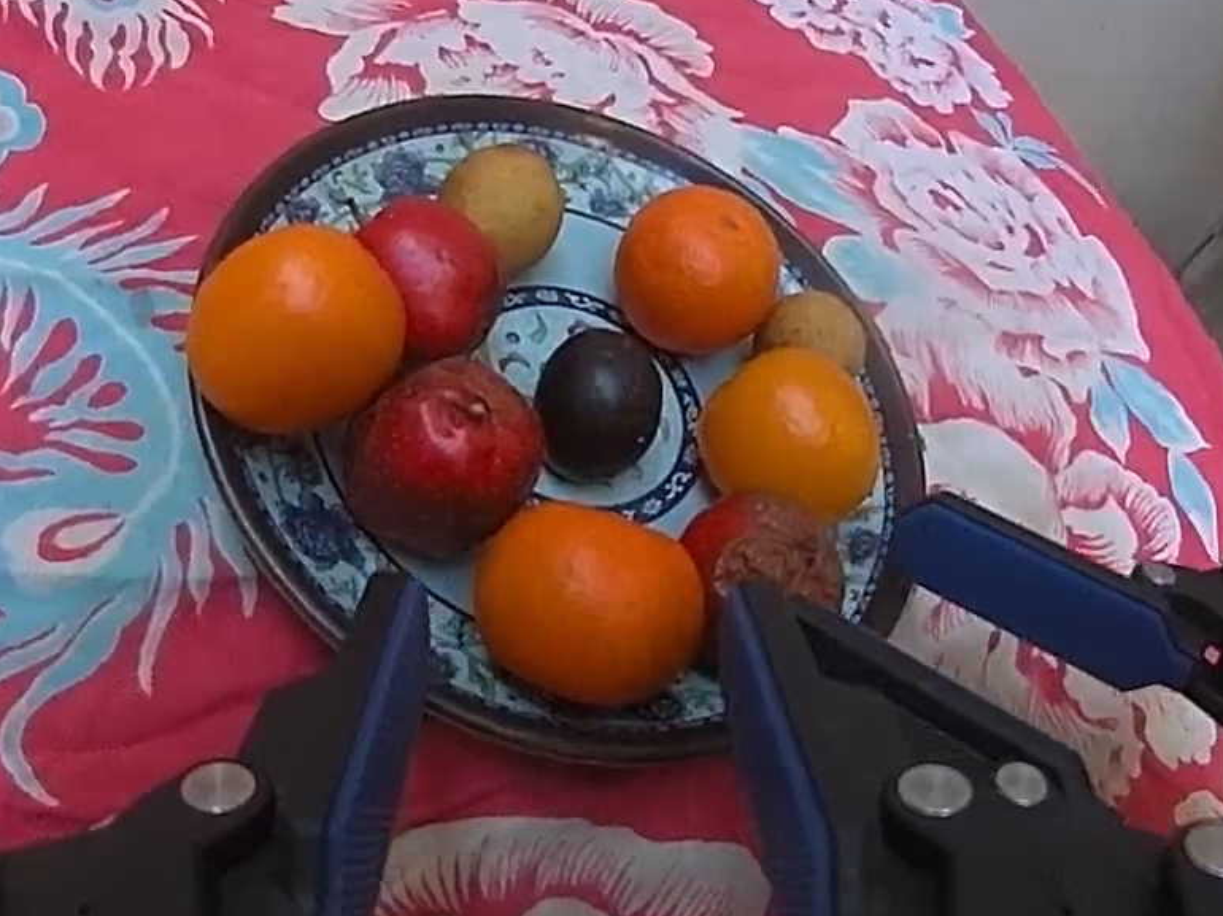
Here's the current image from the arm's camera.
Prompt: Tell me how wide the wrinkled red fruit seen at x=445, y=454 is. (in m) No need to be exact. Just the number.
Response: 0.03

